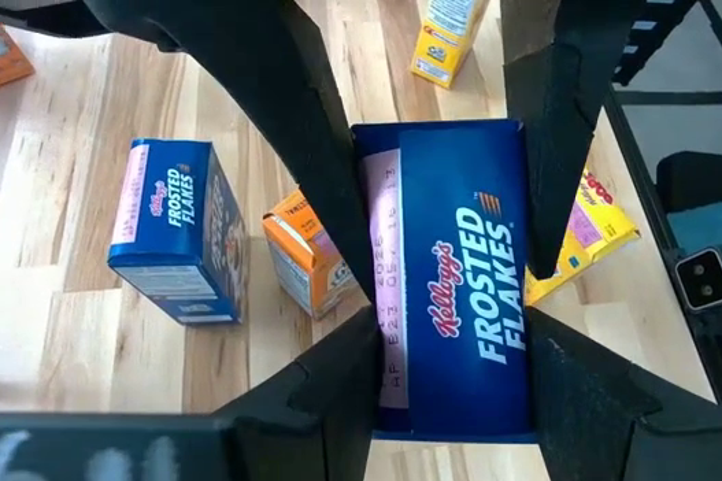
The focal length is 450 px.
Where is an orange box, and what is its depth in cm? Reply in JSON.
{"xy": [2, 66], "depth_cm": 35.8}
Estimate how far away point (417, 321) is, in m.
0.091
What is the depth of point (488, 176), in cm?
9.6
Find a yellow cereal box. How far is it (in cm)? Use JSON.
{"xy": [452, 21], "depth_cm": 37.9}
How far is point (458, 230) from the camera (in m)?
0.093
